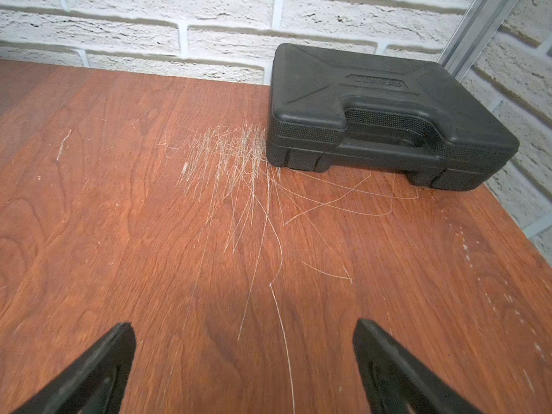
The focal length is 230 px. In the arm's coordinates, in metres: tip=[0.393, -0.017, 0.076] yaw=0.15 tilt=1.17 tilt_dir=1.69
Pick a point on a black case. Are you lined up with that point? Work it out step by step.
Black case: pixel (361, 109)
Where the gripper would land if lowered straight down: (239, 367)
Error right in the picture: about 0.125 m
Error up in the picture: about 0.215 m
Picture right, in the arm's axes = (cos(yaw), sin(yaw)) = (cos(0.15), sin(0.15)) = (0.989, 0.149)
Picture up, in the arm's axes = (-sin(yaw), cos(yaw)) = (-0.149, 0.989)
Move = error right * picture right + error up * picture up = 0.125 * (0.989, 0.149) + 0.215 * (-0.149, 0.989) = (0.092, 0.231) m
Goal = tip + move = (0.393, -0.017) + (0.092, 0.231) = (0.485, 0.214) m
Length of the move = sqrt(0.092^2 + 0.231^2) = 0.249 m
Lined up (within 0.02 m)? 0.249 >= 0.02, so no
